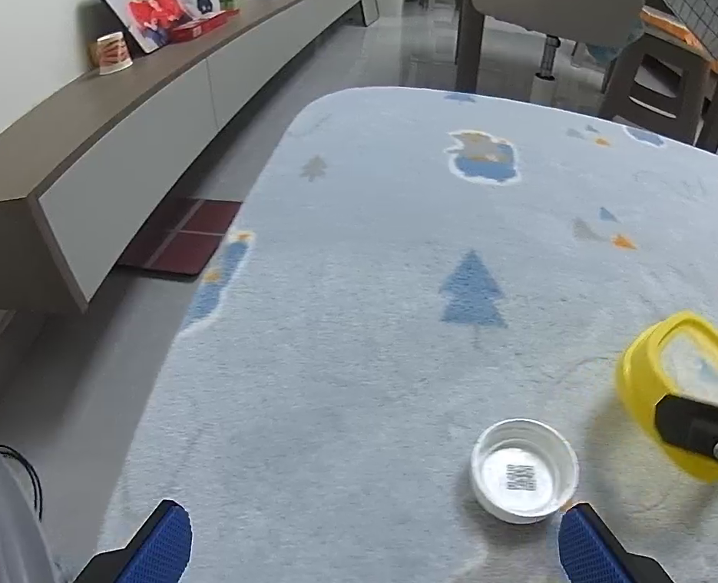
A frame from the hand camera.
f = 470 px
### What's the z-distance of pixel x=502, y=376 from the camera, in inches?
around 7.7 inches

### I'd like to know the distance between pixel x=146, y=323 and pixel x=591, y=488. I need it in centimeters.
around 82.7 centimeters

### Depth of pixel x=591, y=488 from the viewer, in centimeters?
around 15.6 centimeters

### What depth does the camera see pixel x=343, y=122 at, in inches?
around 15.1 inches

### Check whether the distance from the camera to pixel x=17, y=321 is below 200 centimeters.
yep

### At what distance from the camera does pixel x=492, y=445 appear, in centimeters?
around 16.5 centimeters

